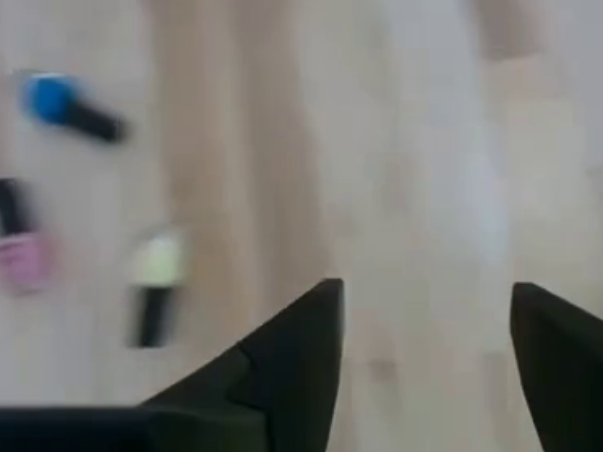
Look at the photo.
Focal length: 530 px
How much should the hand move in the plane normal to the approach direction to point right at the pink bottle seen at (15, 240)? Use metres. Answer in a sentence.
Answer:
The sideways and vertical offset from the gripper's axis to the pink bottle seen at (15, 240) is 0.20 metres to the left and 0.05 metres down.
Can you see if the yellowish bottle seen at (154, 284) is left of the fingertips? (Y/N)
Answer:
Y.
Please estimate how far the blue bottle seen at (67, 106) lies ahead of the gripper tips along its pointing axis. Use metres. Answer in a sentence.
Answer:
The blue bottle seen at (67, 106) lies ahead of the gripper tips, along the gripper axis, by 0.18 metres.
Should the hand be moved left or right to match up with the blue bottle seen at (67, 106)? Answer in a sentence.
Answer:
To grasp the blue bottle seen at (67, 106), the jaws have to slide left.
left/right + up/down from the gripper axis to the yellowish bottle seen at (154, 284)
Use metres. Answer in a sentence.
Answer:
The sideways and vertical offset from the gripper's axis to the yellowish bottle seen at (154, 284) is 0.13 metres to the left and 0.07 metres down.
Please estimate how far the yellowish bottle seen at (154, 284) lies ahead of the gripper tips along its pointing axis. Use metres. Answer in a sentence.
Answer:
Along the tool axis, the yellowish bottle seen at (154, 284) sits beyond the tool tip by 0.14 metres.
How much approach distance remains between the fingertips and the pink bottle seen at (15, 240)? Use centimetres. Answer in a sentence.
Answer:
In the gripper's forward direction, the gap from the tips to the pink bottle seen at (15, 240) measures 16 centimetres.
